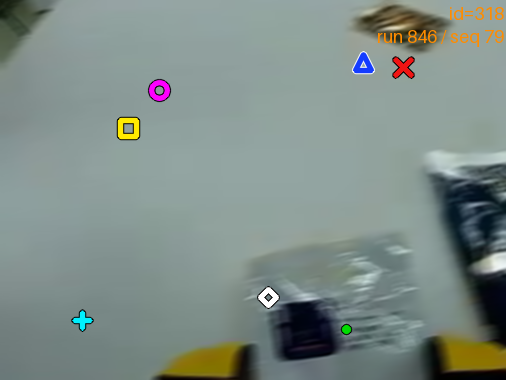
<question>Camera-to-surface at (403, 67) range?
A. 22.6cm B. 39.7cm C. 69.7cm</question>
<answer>A</answer>
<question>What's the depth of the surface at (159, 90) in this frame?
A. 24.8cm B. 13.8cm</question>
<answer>A</answer>
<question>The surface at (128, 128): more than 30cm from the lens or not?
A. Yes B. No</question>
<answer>B</answer>
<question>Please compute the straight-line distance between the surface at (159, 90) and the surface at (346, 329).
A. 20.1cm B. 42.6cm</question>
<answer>A</answer>
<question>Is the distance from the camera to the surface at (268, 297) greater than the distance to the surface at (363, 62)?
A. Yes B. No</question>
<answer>B</answer>
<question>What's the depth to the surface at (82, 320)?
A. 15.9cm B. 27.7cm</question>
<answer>A</answer>
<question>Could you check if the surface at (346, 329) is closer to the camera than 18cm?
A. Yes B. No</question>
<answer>A</answer>
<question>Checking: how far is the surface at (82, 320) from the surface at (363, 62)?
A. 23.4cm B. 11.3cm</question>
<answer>A</answer>
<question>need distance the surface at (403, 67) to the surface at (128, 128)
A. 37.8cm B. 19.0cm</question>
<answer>B</answer>
